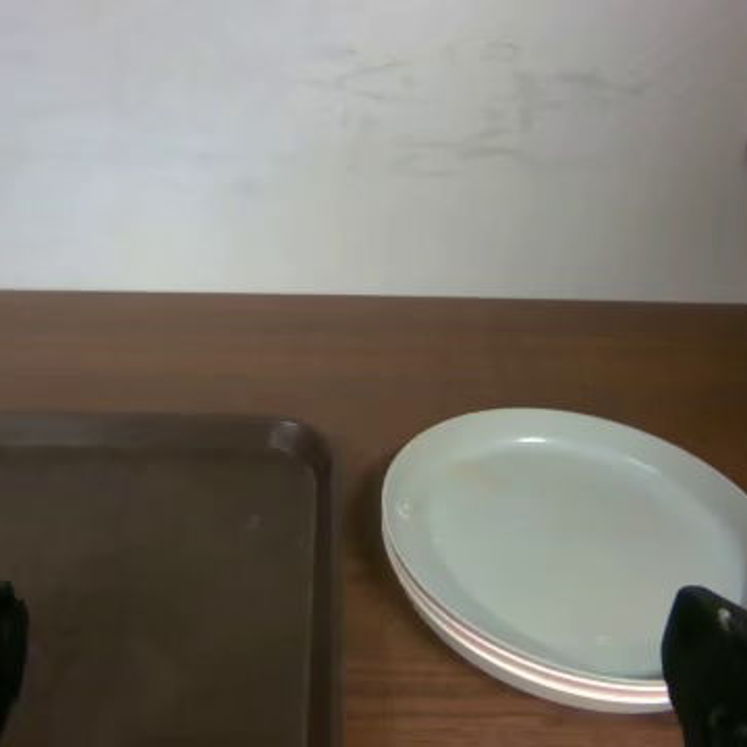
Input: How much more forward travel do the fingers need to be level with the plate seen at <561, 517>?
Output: Approx. 22.2 centimeters.
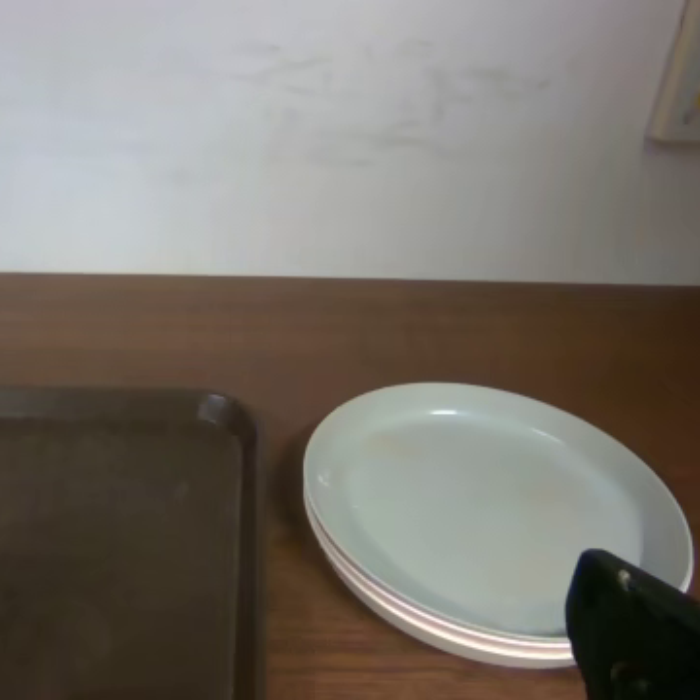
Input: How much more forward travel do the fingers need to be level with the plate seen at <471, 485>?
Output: Approx. 22.2 centimeters.
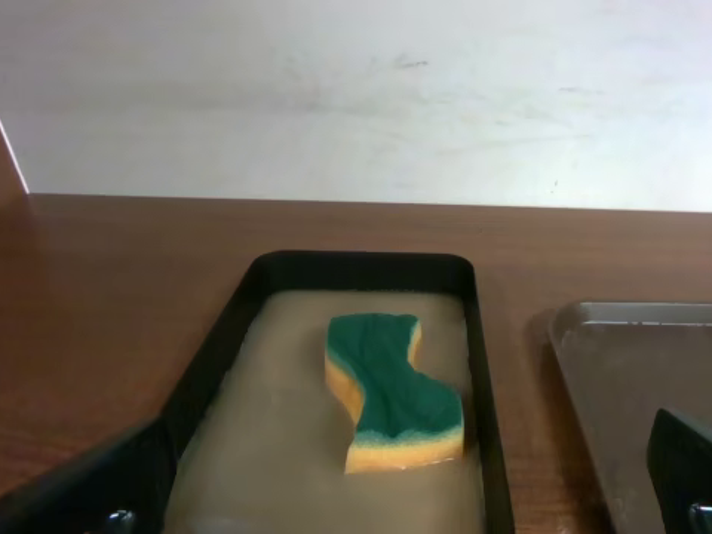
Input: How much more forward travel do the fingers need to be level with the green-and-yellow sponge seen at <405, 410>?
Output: Approx. 14.7 centimeters.
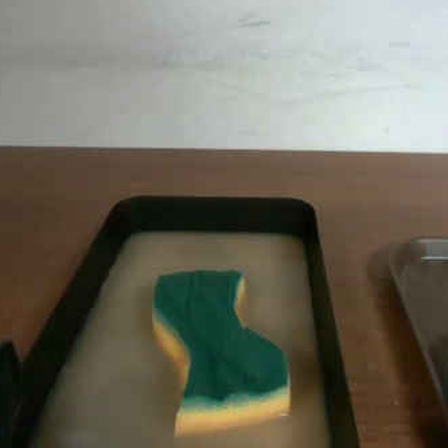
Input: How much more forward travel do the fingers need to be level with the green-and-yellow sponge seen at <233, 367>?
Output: Approx. 12.3 centimeters.
